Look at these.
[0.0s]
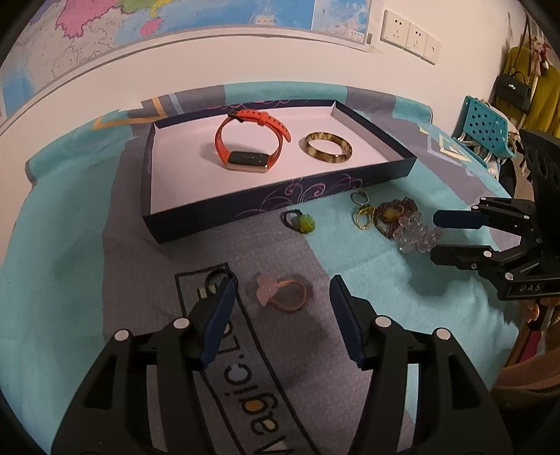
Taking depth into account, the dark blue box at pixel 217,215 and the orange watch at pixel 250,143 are 131mm apart.
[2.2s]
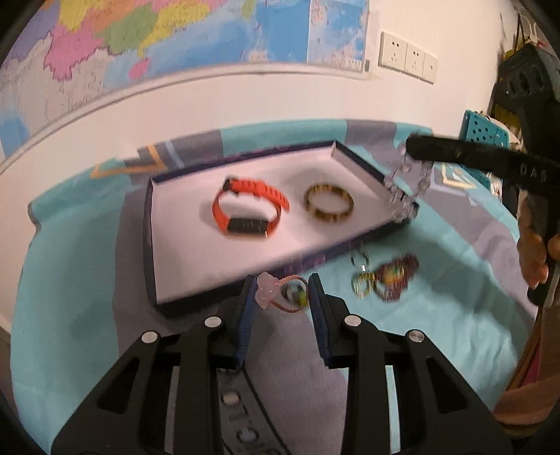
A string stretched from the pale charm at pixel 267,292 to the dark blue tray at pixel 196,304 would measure 68mm.
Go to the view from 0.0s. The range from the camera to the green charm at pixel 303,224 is 168mm.
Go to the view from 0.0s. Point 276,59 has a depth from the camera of 301mm.
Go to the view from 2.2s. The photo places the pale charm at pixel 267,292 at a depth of 123mm.
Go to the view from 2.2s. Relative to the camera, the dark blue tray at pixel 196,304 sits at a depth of 151mm.
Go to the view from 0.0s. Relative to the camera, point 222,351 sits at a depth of 109mm.
